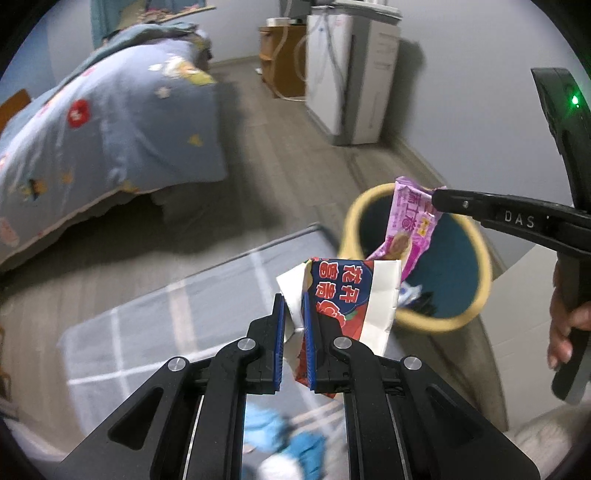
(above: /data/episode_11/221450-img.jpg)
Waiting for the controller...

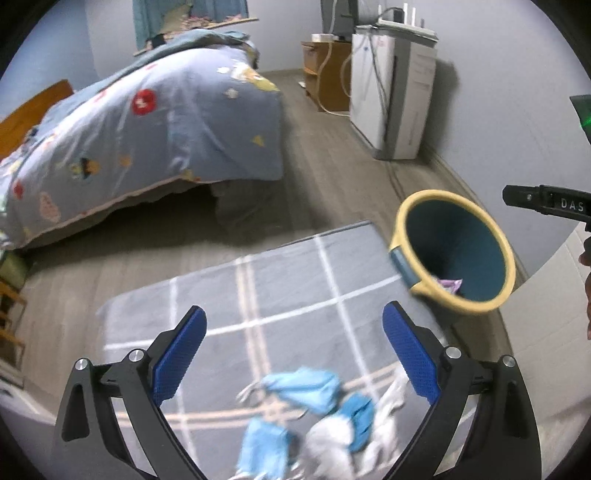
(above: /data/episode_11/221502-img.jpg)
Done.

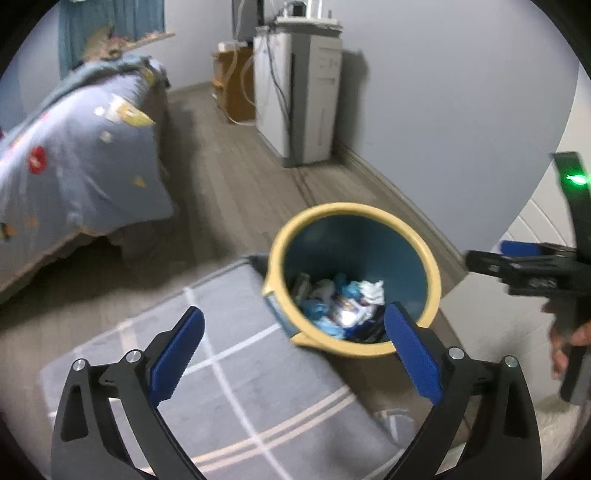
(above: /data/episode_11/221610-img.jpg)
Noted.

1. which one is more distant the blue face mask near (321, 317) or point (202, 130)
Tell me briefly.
Point (202, 130) sits farther back.
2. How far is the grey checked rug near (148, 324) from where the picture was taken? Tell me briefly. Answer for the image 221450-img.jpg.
I'd estimate 25.8 centimeters.
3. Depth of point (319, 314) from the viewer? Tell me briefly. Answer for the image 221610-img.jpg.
Depth: 40.3 centimeters.
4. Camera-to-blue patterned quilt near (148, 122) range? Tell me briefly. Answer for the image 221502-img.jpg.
43.3 centimeters from the camera.
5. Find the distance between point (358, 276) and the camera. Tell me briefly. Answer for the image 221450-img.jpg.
Approximately 13.2 centimeters.
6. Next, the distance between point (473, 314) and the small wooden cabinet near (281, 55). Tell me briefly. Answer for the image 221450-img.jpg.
Best guess: 143.5 centimeters.
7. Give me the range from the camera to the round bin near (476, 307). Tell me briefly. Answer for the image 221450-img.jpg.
Somewhere near 23.8 centimeters.
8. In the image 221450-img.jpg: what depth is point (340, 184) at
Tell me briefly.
The camera is 75.2 centimeters from point (340, 184).
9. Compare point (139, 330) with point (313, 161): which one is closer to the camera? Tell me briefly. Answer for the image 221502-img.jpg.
Going with point (139, 330).
